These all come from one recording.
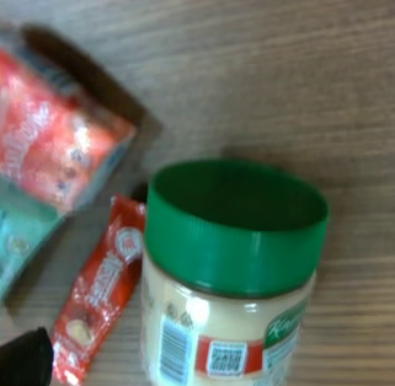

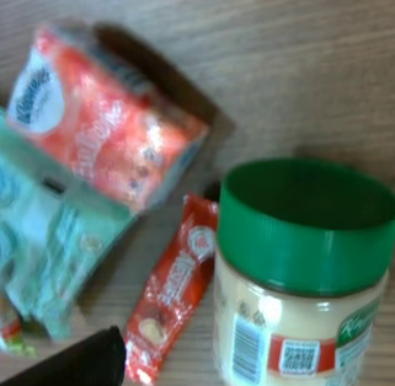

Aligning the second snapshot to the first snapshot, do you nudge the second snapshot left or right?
Left
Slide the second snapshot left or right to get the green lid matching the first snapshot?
Left
